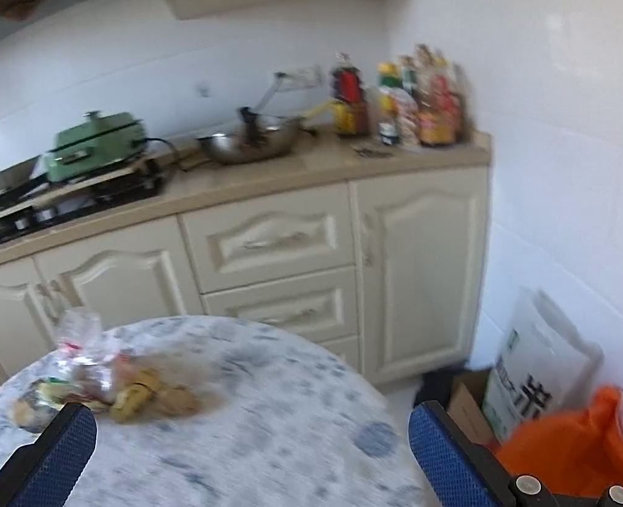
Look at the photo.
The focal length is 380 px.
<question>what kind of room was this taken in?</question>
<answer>it's a kitchen with cream cabinets and white walls.</answer>
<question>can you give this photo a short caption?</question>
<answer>a robot's view across a home kitchen</answer>
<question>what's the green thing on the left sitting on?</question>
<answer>the black stove</answer>
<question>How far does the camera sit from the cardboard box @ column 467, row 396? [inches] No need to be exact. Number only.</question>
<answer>36</answer>
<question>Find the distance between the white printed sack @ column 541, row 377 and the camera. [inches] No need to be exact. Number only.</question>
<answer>27</answer>
